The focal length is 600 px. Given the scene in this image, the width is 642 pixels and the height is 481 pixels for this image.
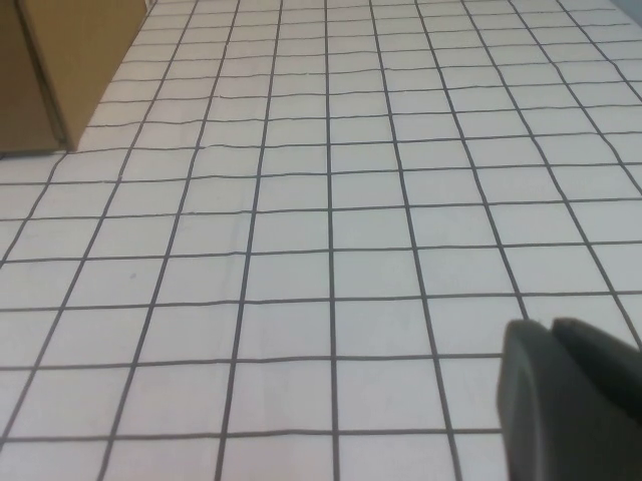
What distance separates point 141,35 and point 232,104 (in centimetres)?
19.5

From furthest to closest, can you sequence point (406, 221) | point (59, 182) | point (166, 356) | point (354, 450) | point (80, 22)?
point (80, 22) > point (59, 182) > point (406, 221) > point (166, 356) > point (354, 450)

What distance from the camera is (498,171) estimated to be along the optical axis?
399mm

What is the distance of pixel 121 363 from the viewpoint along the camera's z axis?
29.3 centimetres

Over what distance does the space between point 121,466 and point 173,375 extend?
0.047 metres

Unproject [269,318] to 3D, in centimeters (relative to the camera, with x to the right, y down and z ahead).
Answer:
(-2.2, 3.7, 31.0)

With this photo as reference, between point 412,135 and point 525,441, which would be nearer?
point 525,441

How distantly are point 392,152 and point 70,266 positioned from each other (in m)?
0.222

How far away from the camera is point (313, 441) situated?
0.255 m

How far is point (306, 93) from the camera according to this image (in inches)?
19.72

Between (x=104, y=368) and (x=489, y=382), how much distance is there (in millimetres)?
179

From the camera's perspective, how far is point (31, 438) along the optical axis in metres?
0.263

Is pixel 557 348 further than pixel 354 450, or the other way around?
pixel 354 450

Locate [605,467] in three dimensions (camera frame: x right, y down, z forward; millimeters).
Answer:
(32, 25, 68)

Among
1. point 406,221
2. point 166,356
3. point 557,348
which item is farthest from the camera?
point 406,221

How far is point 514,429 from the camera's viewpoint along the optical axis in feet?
0.353

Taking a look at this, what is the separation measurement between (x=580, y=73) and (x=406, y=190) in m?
0.222

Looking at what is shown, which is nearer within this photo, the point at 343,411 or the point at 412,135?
the point at 343,411

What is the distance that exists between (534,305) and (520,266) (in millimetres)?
29

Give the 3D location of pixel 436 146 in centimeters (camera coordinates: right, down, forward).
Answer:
(8.7, -7.1, 42.7)

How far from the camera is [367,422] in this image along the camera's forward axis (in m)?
0.261

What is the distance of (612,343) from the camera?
0.102 m

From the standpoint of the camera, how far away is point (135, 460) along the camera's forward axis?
0.829 feet
